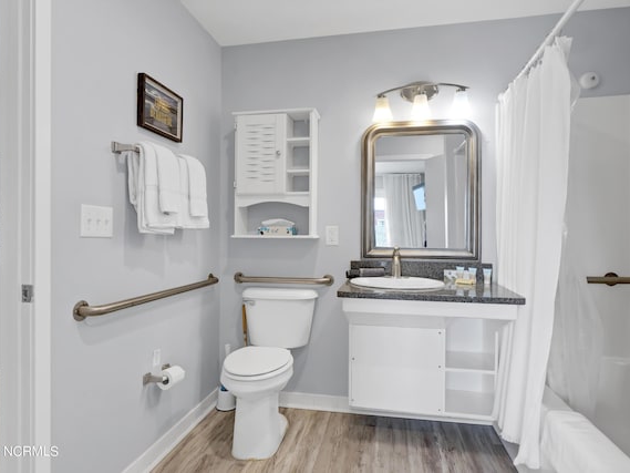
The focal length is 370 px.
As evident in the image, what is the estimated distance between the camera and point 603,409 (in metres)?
1.72

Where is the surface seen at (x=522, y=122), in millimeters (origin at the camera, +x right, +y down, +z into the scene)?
(1040, -573, 1844)

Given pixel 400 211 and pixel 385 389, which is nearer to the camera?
pixel 385 389

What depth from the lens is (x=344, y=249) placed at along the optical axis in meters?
2.45

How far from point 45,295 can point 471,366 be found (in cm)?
204

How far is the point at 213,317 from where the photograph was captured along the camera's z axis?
2499 millimetres

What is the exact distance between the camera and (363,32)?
242cm

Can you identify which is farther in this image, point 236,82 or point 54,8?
point 236,82

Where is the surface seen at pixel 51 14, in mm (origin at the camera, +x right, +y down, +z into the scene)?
(-920, -773, 1274)

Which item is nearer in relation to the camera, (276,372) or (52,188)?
(52,188)

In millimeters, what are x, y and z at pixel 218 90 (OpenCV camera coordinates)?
(-680, -1030, 2579)

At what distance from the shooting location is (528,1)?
6.86 feet

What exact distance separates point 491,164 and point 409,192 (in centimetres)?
52

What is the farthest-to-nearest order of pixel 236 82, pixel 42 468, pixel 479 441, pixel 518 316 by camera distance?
1. pixel 236 82
2. pixel 479 441
3. pixel 518 316
4. pixel 42 468

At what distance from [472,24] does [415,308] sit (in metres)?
1.81

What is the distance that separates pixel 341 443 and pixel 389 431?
1.06ft

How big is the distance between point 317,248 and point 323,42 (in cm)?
139

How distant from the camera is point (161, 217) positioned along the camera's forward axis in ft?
5.54

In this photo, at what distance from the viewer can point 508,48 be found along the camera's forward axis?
89.5 inches

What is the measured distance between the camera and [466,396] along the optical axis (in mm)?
2180

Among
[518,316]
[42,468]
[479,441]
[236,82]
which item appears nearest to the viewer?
[42,468]

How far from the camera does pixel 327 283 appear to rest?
242 centimetres

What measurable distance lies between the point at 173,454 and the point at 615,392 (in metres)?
2.23
